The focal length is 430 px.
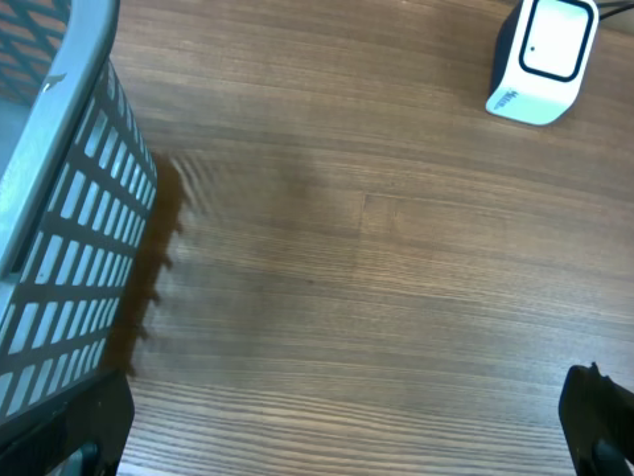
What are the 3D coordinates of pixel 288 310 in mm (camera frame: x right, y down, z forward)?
(-29, 75, 449)

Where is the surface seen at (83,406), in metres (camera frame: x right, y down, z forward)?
(-0.043, 0.031, 0.082)

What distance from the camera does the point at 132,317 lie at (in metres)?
0.436

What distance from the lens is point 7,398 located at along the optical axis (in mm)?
226

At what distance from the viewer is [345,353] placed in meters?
0.448

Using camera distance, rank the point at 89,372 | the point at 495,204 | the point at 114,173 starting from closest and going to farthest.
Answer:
1. the point at 114,173
2. the point at 89,372
3. the point at 495,204

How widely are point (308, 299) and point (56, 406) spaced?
0.379 metres

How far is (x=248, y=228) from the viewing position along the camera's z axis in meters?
0.459

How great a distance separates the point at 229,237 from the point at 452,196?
0.830 feet

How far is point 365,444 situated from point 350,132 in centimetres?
33.5

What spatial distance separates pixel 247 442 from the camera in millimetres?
427

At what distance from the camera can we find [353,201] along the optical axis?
47.3 centimetres

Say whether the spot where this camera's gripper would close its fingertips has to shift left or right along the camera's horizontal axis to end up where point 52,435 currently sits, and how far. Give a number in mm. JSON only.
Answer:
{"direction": "left", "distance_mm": 50}

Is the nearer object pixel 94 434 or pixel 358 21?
pixel 94 434

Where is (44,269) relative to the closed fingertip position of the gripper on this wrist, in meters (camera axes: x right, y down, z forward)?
(-0.146, -0.018, 0.134)

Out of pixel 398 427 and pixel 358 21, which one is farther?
pixel 358 21

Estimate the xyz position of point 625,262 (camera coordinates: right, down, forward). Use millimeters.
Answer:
(376, 30, 491)

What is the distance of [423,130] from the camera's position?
49.3cm

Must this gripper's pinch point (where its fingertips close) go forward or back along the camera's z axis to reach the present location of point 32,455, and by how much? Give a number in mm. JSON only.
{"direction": "back", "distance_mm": 25}

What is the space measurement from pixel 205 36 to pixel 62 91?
1.152 ft

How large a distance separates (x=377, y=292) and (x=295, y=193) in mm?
139

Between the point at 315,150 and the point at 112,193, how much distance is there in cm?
23.4

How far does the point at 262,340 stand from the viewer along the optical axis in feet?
1.453

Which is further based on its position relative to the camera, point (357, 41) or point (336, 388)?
point (357, 41)

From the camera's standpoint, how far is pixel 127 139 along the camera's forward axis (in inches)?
11.77

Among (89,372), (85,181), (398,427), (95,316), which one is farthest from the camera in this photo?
(398,427)

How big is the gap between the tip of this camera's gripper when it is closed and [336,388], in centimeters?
36.8
